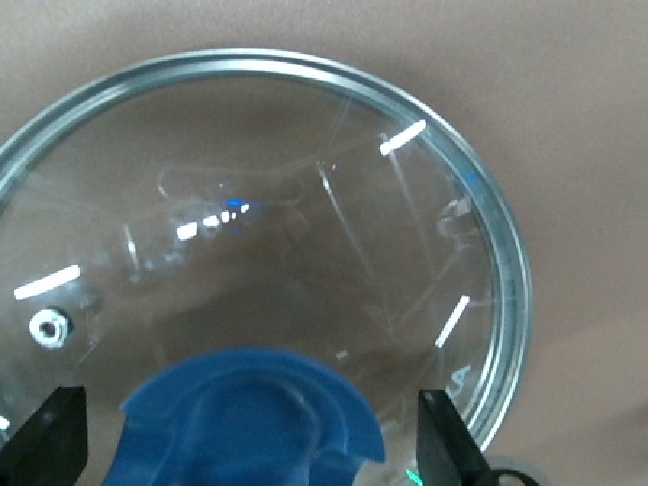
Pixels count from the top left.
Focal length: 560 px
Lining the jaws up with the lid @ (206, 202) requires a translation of 1.3 centimetres left and 5.8 centimetres up.
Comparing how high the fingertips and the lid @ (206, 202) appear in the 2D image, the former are lower.
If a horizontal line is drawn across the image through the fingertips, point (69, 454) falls below it.
